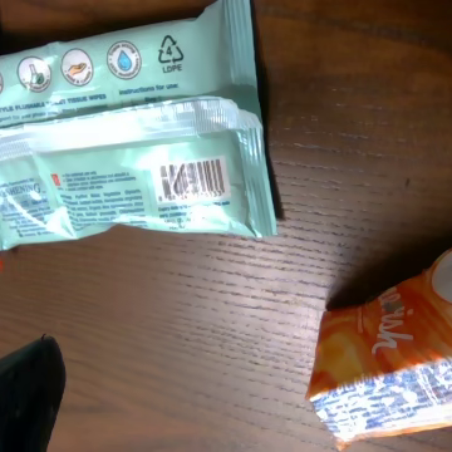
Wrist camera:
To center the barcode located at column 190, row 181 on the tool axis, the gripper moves 1.0 in to the left and 0.9 in up.
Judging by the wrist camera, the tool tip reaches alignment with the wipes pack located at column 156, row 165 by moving up.
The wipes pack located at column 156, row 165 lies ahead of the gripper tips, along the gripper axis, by 3.0 in.
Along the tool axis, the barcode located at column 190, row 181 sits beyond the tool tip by 2.9 in.
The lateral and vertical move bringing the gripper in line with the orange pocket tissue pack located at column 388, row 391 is 1.5 in to the right and 0.9 in down.
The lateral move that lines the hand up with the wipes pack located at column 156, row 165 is 1.5 in to the left.
